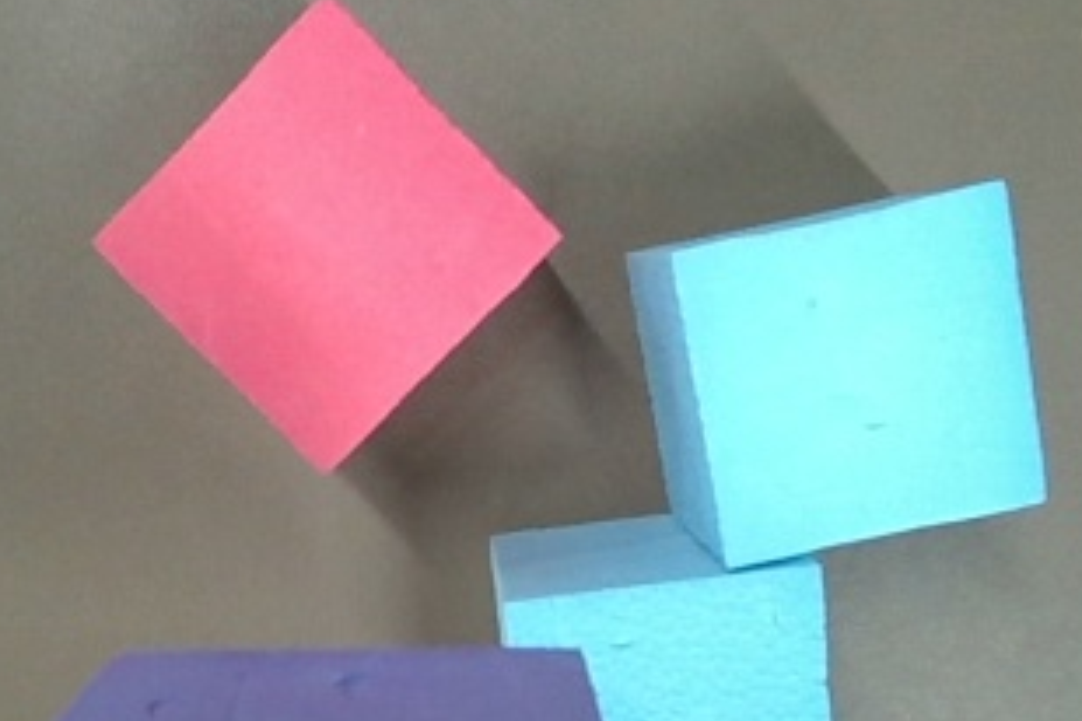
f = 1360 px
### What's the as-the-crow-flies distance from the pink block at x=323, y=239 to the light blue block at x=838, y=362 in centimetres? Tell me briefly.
Looks like 9.6 centimetres.

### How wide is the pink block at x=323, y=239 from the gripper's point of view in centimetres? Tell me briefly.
Approximately 6.0 centimetres.

